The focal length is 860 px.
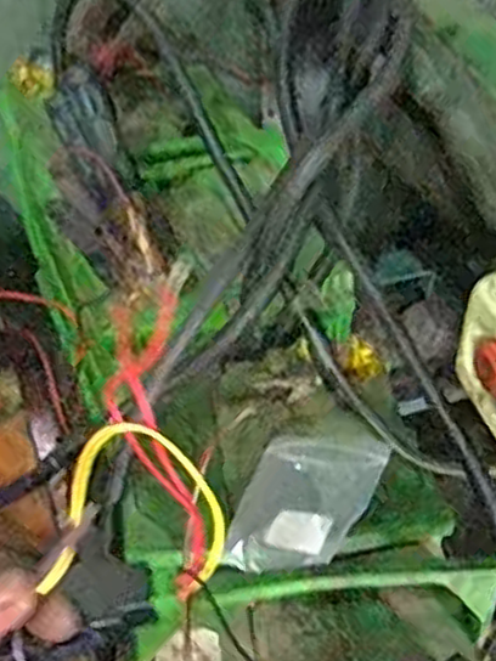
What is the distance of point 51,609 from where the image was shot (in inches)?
11.06

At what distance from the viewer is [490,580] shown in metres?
0.38

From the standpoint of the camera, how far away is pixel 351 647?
38.9cm

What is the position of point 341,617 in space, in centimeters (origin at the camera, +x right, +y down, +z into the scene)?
(4.5, 13.9, 39.7)

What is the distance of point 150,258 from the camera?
535 millimetres

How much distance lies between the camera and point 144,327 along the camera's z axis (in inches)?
21.21

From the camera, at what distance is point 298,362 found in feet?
1.66

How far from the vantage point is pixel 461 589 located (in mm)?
374

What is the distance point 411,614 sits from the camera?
0.40 metres

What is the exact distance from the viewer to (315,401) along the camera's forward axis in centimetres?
48.7
